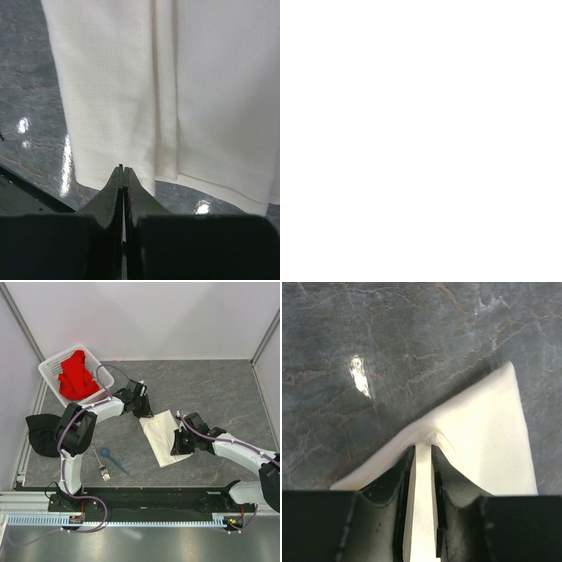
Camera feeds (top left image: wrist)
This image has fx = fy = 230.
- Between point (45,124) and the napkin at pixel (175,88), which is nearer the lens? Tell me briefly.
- Should be the napkin at pixel (175,88).
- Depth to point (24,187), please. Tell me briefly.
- It's roughly 29.0 cm from the lens.
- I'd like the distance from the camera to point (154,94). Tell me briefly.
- Somewhere near 15.4 cm.
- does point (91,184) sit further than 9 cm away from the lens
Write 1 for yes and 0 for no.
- 1
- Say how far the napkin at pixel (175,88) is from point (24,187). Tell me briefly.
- About 24.5 cm.
